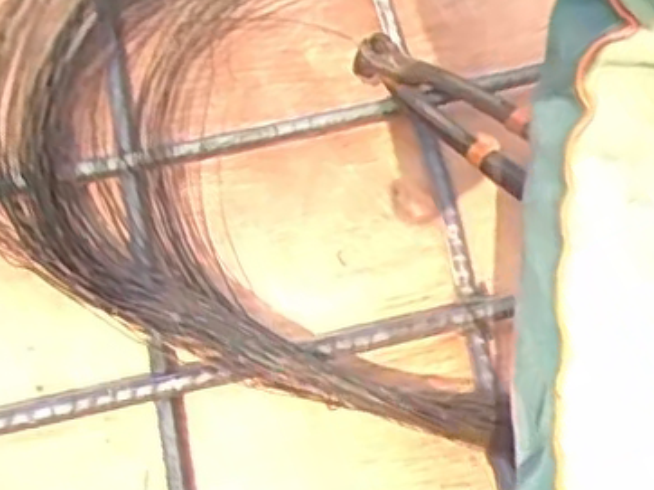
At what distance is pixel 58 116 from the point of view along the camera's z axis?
0.62 meters

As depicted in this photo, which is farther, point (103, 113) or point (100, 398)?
point (103, 113)

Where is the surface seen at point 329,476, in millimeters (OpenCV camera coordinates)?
(1, 114, 526)

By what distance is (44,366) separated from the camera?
56.1 centimetres

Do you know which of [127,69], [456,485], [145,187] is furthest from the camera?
[127,69]

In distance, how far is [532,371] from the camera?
33.1 centimetres

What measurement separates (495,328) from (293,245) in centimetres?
12.5

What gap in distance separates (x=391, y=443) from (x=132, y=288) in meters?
0.15

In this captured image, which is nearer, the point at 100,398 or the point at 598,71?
the point at 598,71

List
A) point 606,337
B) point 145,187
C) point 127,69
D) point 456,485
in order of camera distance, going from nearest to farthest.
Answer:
point 606,337, point 456,485, point 145,187, point 127,69

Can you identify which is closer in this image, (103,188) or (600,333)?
(600,333)

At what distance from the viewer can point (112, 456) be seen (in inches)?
21.01

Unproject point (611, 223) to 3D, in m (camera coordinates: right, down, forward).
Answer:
(0.081, -0.006, 0.298)

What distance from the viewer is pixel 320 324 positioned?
579 mm

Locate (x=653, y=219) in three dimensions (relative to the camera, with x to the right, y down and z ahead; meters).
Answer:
(0.092, -0.007, 0.297)

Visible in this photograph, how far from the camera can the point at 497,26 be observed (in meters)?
0.69

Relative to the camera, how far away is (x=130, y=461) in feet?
1.74

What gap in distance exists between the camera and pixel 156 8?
0.68 meters

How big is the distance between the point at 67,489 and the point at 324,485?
0.13 m

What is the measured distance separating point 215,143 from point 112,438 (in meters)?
0.18

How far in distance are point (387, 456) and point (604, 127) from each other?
0.27 meters

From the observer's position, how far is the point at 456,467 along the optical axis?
1.719 feet

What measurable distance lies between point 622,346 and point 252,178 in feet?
1.18
